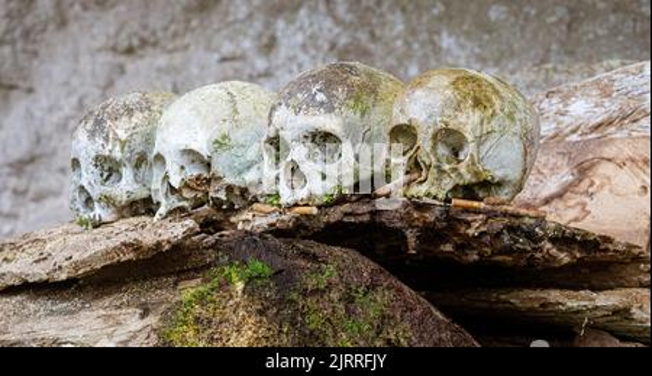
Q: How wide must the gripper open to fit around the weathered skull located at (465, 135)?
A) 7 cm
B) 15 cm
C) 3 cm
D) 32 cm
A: B
